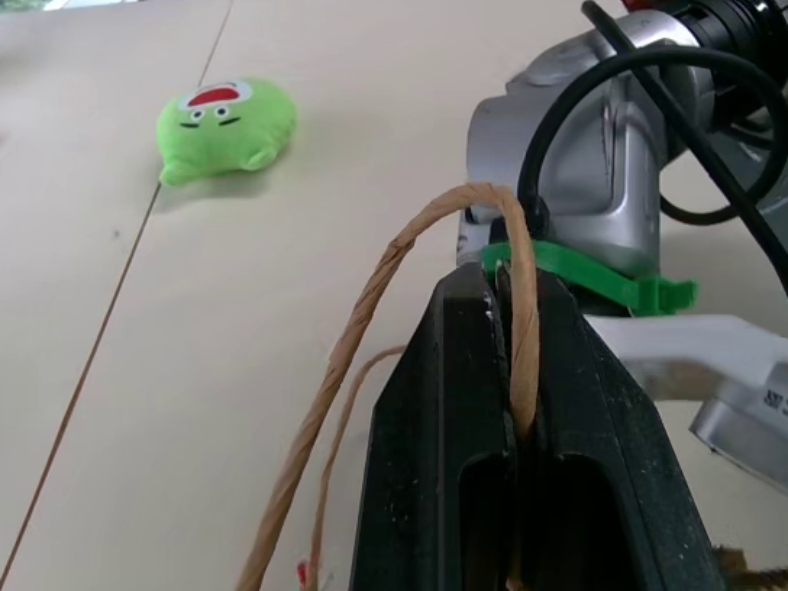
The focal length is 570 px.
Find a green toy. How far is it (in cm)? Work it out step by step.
Location: (235, 125)
Edges: (158, 141), (296, 116)
Size in pixels = √((296 - 158)² + (141 - 116)²) = 140 px
Real size ≈ 9.3 cm
Depth = focal length · real size / size in pixels = 570 · 9.3 / 140 = 37.9 cm
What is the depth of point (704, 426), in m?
0.124
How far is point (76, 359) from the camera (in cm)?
31.2
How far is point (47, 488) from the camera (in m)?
0.265
